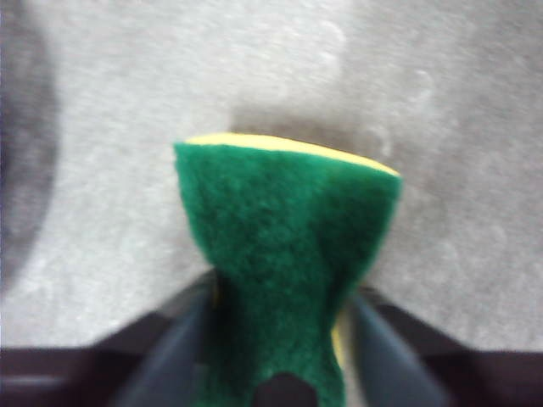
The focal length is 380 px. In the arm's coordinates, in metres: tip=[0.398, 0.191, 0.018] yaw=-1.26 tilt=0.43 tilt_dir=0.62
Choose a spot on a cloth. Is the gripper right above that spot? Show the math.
Cloth: pixel (288, 254)
Spot straight below the gripper: (277, 276)
Offset right in the image ≈ 0.006 m
Offset up in the image ≈ 0.011 m
Image right, in the arm's axes = (cos(yaw), sin(yaw)) = (cos(-1.26), sin(-1.26)) = (0.306, -0.952)
Image up, in the arm's axes = (-sin(yaw), cos(yaw)) = (0.952, 0.306)
Move = offset right × image right + offset up × image up = 0.006 × (0.306, -0.952) + 0.011 × (0.952, 0.306) = (0.012, -0.002) m
Target = tip + move = (0.398, 0.191) + (0.012, -0.002) = (0.410, 0.189) m
Distance to move = √(0.012² + (-0.002)²) = 0.012 m
Lined up (within 0.02 m)? 0.012 < 0.02, so yes
